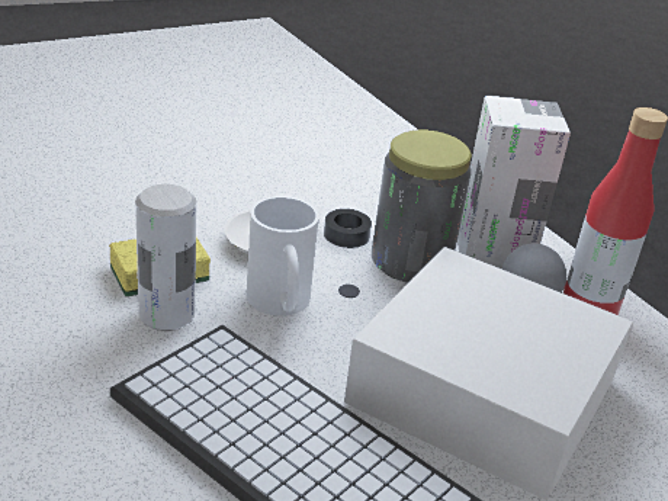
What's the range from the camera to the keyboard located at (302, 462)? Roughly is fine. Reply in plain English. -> Close to 74 cm.
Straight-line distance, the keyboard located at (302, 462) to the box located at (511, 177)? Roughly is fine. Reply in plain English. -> Looks like 38 cm.
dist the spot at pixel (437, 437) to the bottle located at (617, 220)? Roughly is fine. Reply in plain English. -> Approximately 27 cm.
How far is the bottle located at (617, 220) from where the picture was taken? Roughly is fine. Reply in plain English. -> That's 87 cm.
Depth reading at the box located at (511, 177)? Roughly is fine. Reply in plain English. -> About 95 cm from the camera.
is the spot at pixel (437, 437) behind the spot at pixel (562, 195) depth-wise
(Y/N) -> N
